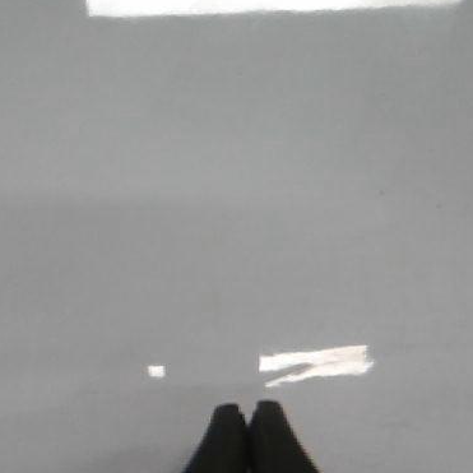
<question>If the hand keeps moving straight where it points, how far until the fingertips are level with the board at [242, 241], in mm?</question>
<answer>Roughly 43 millimetres ahead of the tips.</answer>
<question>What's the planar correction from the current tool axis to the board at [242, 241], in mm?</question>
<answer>Move 1 millimetre to the left and 27 millimetres up.</answer>
